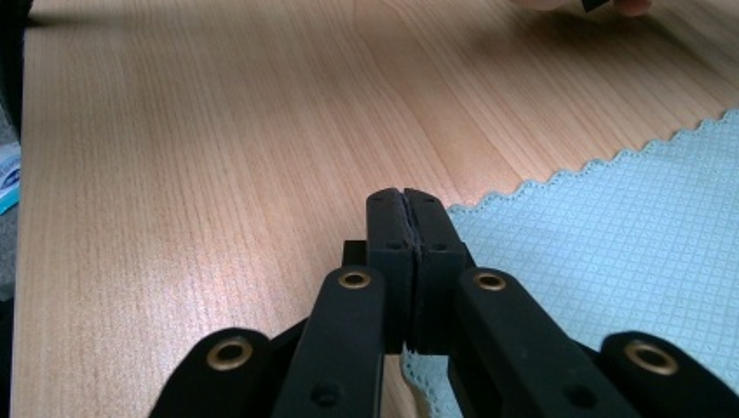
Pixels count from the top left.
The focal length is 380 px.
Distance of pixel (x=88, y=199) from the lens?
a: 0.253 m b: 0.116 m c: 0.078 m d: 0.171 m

b

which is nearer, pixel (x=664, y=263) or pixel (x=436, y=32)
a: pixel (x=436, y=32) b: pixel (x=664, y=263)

b

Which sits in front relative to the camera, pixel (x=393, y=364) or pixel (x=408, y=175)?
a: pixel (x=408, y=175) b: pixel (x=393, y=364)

b

